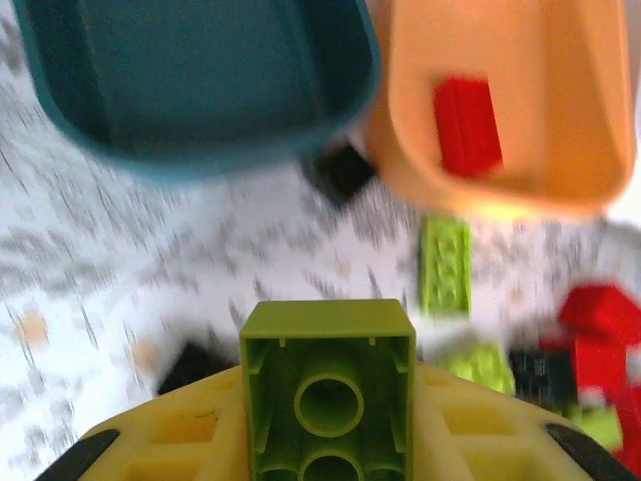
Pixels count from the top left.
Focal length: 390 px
Seen from the camera, point [426, 408] lies at a depth of 0.069 m.
A straight line from point [426, 408] to point [183, 231] would be 0.194 m long.
Point [414, 53] appears at a camera distance of 0.288 m.
Along the camera's viewing axis, point [612, 428] is 0.238 m out.
From where the picture was taken, point [447, 237] is about 0.258 m away.
Point [183, 231] lies at roughly 0.230 m from the camera.
Point [483, 342] sits 0.263 m from the camera.
